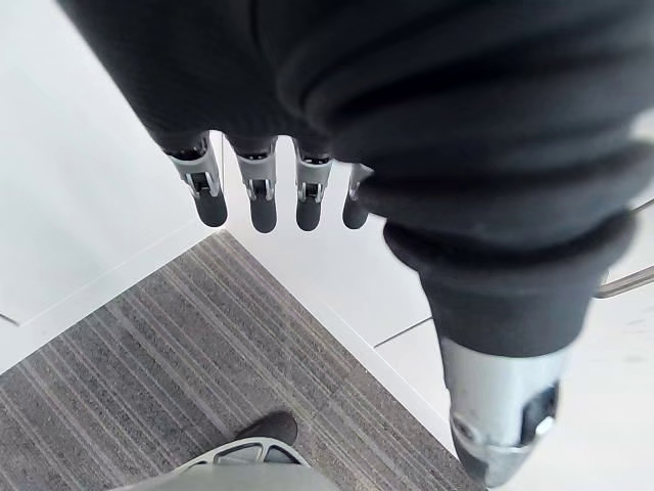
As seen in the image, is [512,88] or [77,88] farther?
[77,88]

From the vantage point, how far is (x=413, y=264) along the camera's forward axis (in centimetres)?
7.2

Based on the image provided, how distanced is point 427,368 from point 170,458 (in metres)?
0.465

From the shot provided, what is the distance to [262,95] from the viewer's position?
0.070m

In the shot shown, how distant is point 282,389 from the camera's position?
2.032 feet

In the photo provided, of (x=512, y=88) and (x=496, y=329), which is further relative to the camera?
(x=496, y=329)

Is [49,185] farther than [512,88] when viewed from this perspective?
Yes

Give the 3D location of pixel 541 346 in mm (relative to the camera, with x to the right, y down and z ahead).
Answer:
(45, 20, 68)

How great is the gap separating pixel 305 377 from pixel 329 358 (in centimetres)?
6.5

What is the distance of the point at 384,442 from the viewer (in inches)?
24.31

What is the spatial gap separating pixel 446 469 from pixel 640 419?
0.448 meters

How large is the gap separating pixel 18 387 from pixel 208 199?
0.643m

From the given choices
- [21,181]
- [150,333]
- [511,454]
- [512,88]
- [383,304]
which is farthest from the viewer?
[150,333]

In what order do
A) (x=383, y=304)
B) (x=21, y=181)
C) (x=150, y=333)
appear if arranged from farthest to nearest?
(x=150, y=333)
(x=383, y=304)
(x=21, y=181)

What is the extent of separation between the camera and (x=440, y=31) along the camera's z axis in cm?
4.4

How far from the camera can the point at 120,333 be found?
1.920 feet

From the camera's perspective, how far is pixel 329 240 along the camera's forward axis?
0.491 meters

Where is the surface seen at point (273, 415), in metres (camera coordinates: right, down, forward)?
(-0.115, 0.307, 0.585)

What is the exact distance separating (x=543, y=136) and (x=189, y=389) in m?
0.667

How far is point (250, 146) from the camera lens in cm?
12.3

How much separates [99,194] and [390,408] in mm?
630

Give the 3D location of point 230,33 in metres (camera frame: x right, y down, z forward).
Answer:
(-0.019, -0.039, 0.056)

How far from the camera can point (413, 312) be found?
450 millimetres
